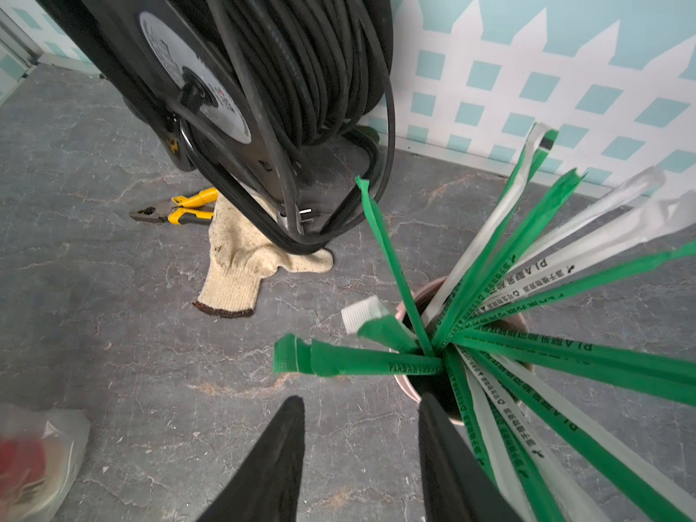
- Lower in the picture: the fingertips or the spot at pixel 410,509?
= the spot at pixel 410,509
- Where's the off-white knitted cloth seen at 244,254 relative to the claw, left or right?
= left
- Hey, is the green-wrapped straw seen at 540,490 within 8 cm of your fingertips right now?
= no
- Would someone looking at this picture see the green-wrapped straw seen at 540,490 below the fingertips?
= yes
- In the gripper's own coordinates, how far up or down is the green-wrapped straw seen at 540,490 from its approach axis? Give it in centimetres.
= down: 5.4
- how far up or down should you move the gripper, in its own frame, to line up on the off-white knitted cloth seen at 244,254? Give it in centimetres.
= down: 7.1
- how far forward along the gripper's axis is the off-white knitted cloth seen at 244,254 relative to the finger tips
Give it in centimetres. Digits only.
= 25.0
